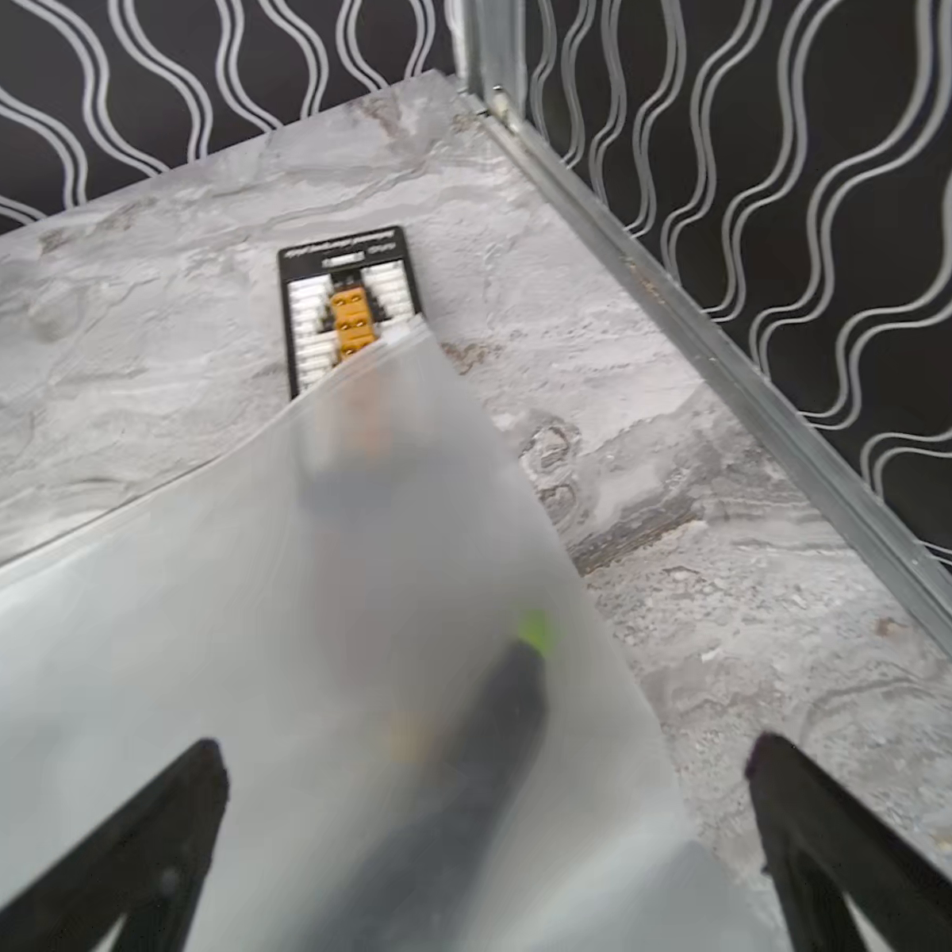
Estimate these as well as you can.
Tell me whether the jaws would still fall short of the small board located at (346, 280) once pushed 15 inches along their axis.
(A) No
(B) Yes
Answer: A
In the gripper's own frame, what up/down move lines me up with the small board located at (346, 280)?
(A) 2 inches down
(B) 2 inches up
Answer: B
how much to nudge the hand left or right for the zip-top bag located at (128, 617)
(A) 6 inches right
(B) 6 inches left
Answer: B
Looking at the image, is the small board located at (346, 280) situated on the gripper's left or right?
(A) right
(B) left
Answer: B
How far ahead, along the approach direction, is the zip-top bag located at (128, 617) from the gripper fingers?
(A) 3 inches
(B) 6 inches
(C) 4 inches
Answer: C
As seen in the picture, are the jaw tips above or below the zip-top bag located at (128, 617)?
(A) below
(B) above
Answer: A
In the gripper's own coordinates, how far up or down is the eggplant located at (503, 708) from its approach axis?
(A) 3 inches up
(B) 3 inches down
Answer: B
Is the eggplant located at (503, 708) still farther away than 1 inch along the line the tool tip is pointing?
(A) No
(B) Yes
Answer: B
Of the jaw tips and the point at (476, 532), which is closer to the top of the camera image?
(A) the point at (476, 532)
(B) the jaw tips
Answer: A
